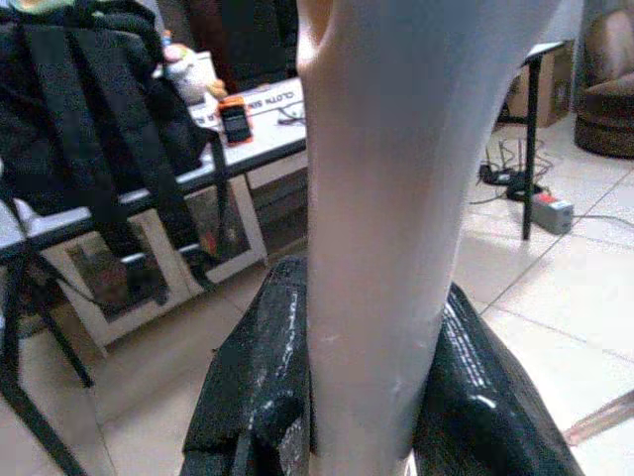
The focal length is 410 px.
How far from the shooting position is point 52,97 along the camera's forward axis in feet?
1.55

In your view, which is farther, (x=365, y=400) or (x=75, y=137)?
(x=75, y=137)

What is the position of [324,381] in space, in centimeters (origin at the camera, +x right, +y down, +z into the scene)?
(0.1, 2.2, 6.3)

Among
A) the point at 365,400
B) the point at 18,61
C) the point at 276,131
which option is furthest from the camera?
the point at 276,131

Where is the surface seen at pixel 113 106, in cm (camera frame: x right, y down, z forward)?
(-26.2, -16.8, 51.2)

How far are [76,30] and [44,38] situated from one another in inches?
1.42

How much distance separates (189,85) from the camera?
67.7 centimetres

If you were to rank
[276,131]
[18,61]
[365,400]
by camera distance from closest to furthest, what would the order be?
1. [365,400]
2. [18,61]
3. [276,131]

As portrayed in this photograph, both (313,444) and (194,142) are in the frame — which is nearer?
(313,444)

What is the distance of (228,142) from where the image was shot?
0.78 metres

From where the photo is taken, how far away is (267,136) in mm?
813

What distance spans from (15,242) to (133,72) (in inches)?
10.70

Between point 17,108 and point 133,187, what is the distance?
16.6cm

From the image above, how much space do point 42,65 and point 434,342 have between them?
1.879 feet

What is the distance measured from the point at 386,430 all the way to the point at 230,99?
0.82 m

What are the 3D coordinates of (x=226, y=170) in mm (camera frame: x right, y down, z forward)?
(-155, -115, 674)

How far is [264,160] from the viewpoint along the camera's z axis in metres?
0.72

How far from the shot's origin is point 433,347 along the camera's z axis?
0.203 feet

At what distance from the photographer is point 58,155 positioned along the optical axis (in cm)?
55.0

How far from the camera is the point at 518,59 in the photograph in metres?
0.05

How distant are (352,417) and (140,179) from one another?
59.7 cm

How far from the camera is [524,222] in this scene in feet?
4.46

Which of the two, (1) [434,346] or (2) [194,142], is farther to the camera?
(2) [194,142]
